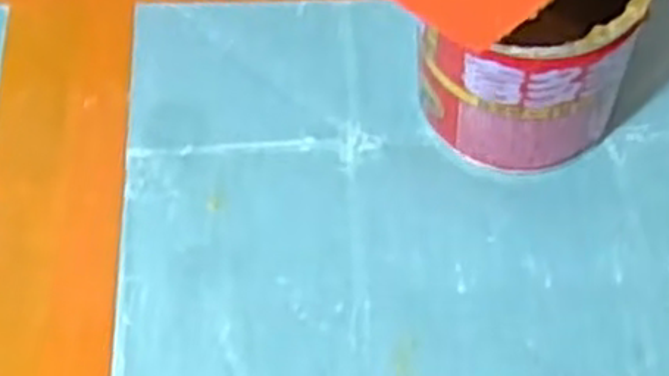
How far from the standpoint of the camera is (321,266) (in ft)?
1.011

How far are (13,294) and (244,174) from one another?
0.251 ft

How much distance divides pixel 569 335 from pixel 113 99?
0.537ft

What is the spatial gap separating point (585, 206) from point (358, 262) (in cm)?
7.3

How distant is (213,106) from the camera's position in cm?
33.4

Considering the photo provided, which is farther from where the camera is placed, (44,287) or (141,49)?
(141,49)

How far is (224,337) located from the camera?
30.1 centimetres

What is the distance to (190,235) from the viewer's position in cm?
31.5

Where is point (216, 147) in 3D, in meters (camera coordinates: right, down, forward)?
(-0.037, -0.013, 0.327)

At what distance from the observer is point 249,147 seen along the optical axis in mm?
326

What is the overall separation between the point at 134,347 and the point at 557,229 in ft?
0.430

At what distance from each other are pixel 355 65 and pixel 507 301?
95mm

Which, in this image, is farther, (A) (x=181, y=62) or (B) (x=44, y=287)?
(A) (x=181, y=62)

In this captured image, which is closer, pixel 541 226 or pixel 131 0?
pixel 541 226

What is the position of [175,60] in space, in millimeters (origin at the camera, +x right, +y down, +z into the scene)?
(-52, -42, 342)

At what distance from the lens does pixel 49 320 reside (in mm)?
305

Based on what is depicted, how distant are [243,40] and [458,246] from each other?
10.3 cm

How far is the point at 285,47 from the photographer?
34.2cm

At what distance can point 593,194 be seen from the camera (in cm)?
31.1

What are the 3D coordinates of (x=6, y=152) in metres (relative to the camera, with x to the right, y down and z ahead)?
(-0.103, -0.012, 0.330)

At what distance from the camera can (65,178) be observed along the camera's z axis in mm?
325
